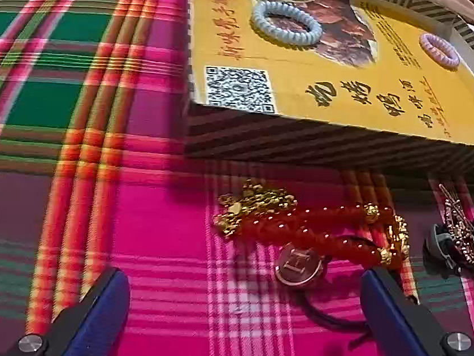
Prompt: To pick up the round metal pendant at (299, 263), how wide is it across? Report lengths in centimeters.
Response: About 1.9cm, judging by the image.

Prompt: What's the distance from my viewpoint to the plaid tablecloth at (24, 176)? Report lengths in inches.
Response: Maybe 5.3in.

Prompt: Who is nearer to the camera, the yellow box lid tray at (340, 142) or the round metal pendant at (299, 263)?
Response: Going with the round metal pendant.

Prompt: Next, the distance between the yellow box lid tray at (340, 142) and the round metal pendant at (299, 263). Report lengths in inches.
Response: It comes to 2.4in.

